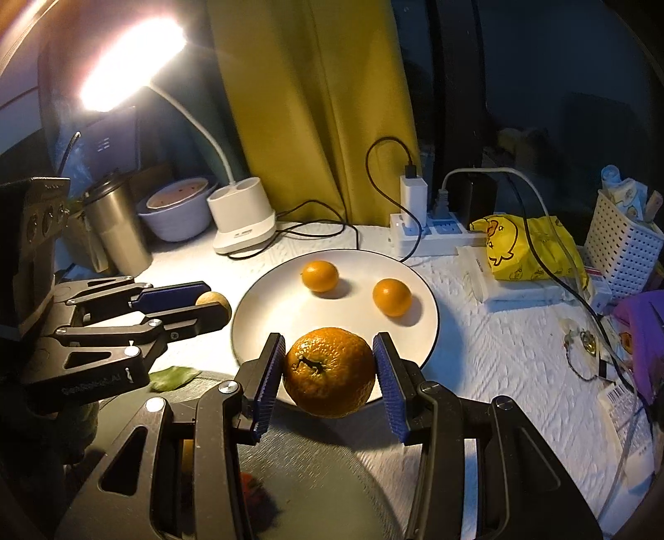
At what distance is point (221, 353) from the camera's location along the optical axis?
0.219 metres

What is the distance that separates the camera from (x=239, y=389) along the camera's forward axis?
0.243 feet

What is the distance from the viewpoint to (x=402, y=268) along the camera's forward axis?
0.247 m

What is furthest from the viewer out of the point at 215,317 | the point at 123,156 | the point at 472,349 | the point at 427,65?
the point at 123,156

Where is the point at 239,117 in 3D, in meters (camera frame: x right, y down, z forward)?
(-0.132, -0.226, 0.310)

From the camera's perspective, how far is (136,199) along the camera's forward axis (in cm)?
36.1

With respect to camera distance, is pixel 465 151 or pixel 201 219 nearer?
pixel 465 151

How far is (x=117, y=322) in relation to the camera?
9.70 inches

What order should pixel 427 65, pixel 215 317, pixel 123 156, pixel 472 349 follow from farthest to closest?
1. pixel 123 156
2. pixel 427 65
3. pixel 472 349
4. pixel 215 317

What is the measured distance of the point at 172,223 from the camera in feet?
1.140

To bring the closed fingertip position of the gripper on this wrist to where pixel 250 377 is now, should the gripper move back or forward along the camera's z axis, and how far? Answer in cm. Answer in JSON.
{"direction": "back", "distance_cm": 4.5}

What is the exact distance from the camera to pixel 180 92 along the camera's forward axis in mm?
241

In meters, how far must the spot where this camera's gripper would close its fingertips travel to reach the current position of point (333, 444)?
0.084

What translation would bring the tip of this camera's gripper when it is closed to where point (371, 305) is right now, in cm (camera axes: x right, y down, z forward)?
(3.9, -0.4, 11.3)

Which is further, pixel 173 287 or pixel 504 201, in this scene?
pixel 504 201

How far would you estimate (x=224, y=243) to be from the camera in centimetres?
35.3

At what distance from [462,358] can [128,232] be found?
450 mm

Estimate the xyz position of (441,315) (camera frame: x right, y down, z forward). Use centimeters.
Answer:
(10.7, 4.2, 22.5)

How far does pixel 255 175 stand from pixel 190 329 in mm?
318

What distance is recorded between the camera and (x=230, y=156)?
34.7 cm

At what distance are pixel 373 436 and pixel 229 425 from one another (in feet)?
0.417

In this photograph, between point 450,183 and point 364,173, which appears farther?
point 364,173

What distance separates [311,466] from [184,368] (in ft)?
0.487

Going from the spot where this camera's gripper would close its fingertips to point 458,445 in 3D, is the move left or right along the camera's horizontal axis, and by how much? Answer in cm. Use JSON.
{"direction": "right", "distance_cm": 3.2}

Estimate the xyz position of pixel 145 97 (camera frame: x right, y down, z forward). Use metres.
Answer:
(-0.368, -0.348, 0.321)

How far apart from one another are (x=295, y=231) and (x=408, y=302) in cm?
23.0

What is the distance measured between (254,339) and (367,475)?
0.148m
